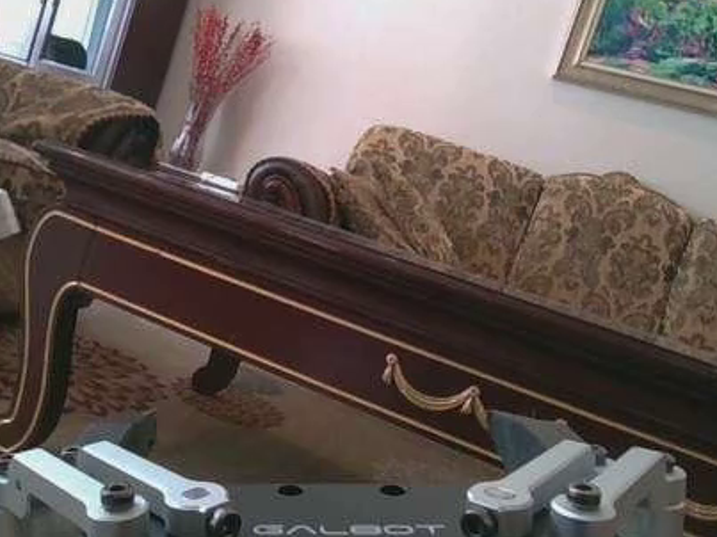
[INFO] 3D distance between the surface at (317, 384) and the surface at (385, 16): 2.58 m
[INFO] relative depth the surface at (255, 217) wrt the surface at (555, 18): -2.06 m
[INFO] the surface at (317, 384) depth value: 0.96 m
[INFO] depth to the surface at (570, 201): 2.69 m
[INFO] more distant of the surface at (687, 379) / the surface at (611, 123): The surface at (611, 123)
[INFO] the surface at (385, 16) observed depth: 3.18 m
